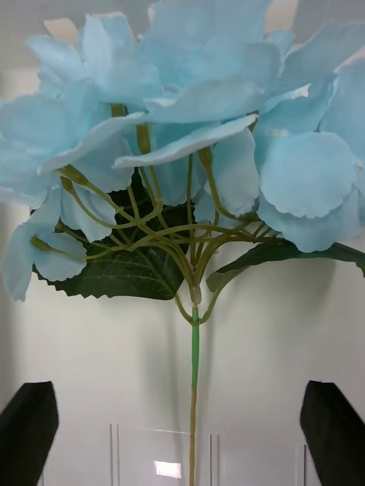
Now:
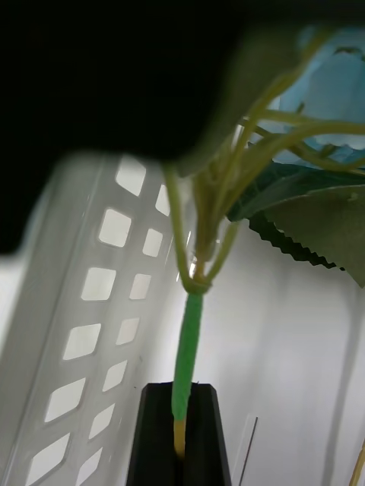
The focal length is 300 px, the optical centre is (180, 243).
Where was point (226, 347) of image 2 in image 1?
[78, 372]
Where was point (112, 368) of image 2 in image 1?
out of view
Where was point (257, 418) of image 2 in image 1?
[119, 425]
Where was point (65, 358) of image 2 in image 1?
out of view
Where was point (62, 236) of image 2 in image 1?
out of view
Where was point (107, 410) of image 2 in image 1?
out of view
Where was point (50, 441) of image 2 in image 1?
out of view
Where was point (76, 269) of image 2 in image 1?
out of view
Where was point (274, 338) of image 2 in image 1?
[114, 353]
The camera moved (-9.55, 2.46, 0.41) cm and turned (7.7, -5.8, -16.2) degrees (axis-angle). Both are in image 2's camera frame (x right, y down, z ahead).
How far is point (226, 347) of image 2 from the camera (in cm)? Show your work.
Match in image 1: (78, 372)
Lens distortion: small
Corrected for the turn = (78, 372) rotated by (-7.7, 5.8, 16.2) degrees = (67, 385)
Parallax in x = 67 - 226 = -159 px
Pixels from centre = 67 - 180 = -113 px
Depth = (focal length * move right - pixels from centre * move ahead) / parallax = (300 * (-9.55) - (-113) * 0.41) / (-159) = (-2865 - (-46.33)) / (-159) = -2818.67 / (-159) = 17.7 cm
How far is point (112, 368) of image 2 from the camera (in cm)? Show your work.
Match in image 1: out of view, so can't triangulate
Depth: about 15.8 cm
